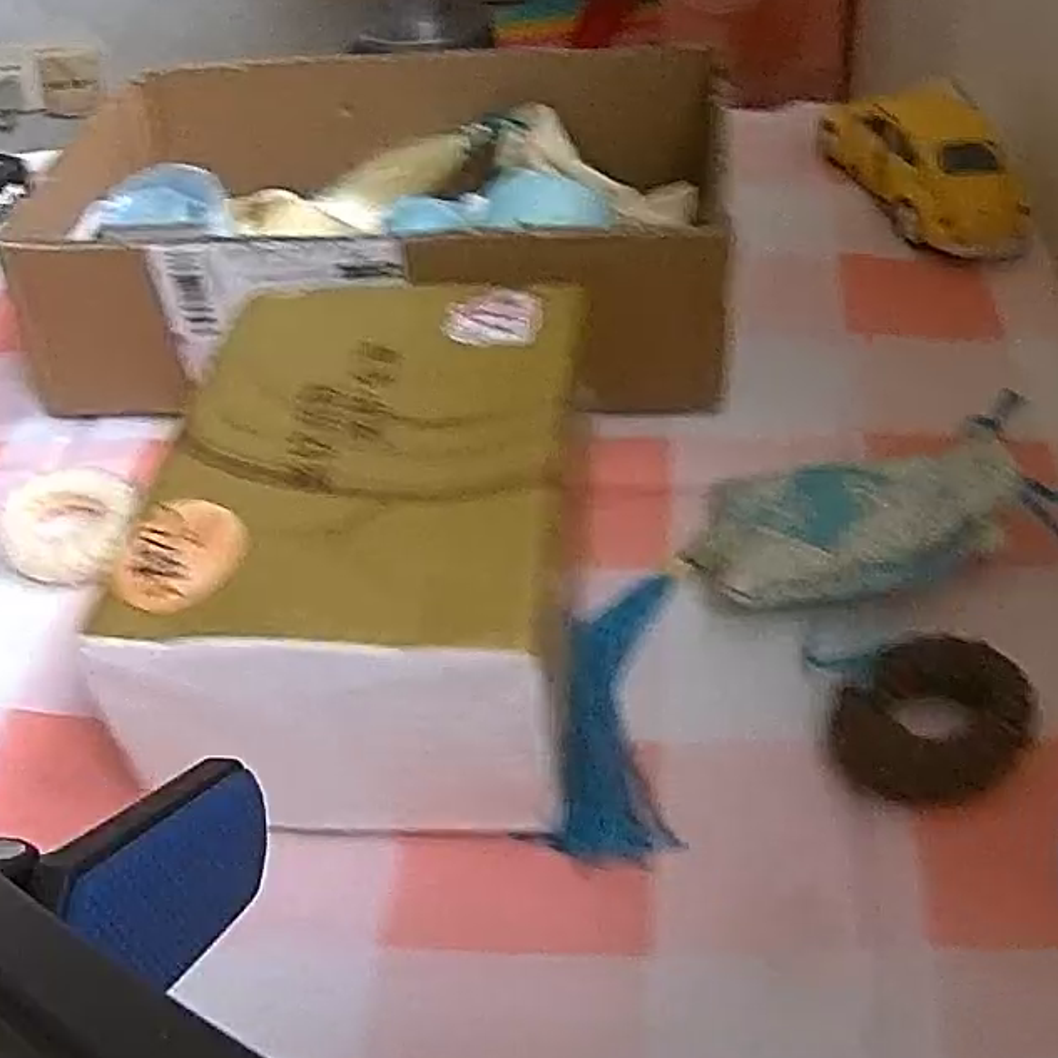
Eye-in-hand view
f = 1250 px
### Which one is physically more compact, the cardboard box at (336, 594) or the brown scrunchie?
brown scrunchie

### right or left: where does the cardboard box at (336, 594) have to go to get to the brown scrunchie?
right

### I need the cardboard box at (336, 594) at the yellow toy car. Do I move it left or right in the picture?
right

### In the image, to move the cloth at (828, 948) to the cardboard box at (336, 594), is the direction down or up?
up

